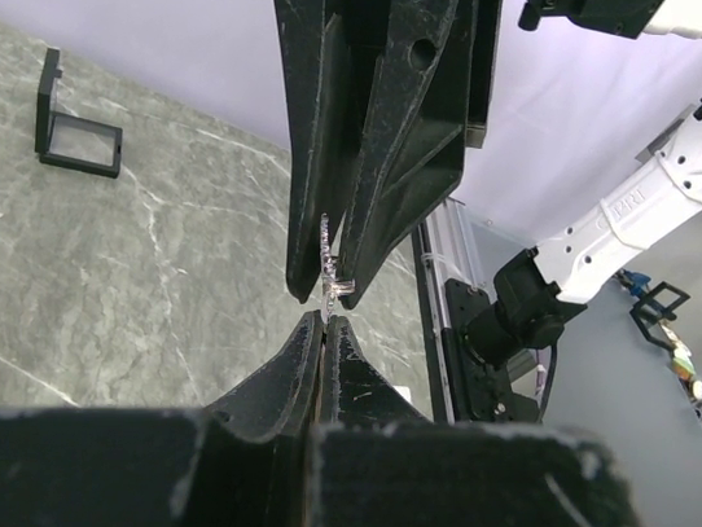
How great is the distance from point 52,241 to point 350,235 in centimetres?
37.2

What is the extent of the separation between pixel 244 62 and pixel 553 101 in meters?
0.430

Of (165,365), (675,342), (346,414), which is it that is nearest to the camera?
(346,414)

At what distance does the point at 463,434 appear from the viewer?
3.3 cm

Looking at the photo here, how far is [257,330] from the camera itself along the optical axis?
477mm

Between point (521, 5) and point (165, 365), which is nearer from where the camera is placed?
point (165, 365)

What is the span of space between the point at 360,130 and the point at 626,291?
93.6 cm

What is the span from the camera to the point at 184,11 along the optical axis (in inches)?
23.74

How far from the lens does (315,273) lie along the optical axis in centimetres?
16.6

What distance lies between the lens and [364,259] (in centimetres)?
15.8

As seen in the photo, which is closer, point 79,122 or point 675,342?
point 79,122

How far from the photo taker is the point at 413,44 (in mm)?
144

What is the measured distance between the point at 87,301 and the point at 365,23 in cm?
34.7

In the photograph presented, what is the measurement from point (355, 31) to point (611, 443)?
65.7 centimetres

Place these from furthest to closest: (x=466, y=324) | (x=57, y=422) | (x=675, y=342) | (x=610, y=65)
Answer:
(x=675, y=342) > (x=610, y=65) > (x=466, y=324) > (x=57, y=422)

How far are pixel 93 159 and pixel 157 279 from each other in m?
0.150

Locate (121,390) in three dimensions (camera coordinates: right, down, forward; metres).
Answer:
(-0.173, 0.096, 0.379)

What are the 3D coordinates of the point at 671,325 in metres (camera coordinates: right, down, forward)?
(0.650, 0.126, 1.020)

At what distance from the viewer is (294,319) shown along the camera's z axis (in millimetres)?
508

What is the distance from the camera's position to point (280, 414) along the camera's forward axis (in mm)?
76

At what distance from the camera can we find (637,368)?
2.627 feet

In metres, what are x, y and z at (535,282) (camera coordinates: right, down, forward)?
(0.190, 0.020, 0.523)

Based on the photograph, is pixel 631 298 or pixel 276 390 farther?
pixel 631 298
